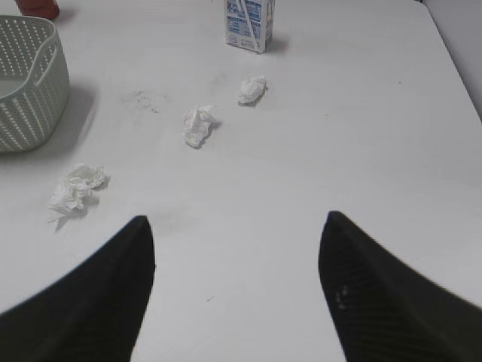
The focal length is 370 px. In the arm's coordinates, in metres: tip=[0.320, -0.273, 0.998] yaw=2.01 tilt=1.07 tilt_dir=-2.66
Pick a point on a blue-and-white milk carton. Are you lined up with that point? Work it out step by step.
Blue-and-white milk carton: at (248, 23)
Going straight down, the gripper lands at: (255, 361)
Gap right in the picture ≈ 0.009 m
Gap up in the picture ≈ 0.393 m
Picture right, in the arm's axes = (cos(yaw), sin(yaw)) = (cos(2.01), sin(2.01)) = (-0.425, 0.905)
Picture up, in the arm's axes = (-sin(yaw), cos(yaw)) = (-0.905, -0.425)
Move = gap right * picture right + gap up * picture up = 0.009 * (-0.425, 0.905) + 0.393 * (-0.905, -0.425) = (-0.359, -0.159) m
Target = tip + move = (0.320, -0.273) + (-0.359, -0.159) = (-0.039, -0.432) m
Distance to move = sqrt((-0.359)^2 + (-0.159)^2) = 0.393 m
Lined up (within 0.02 m)? 0.393 >= 0.02, so no
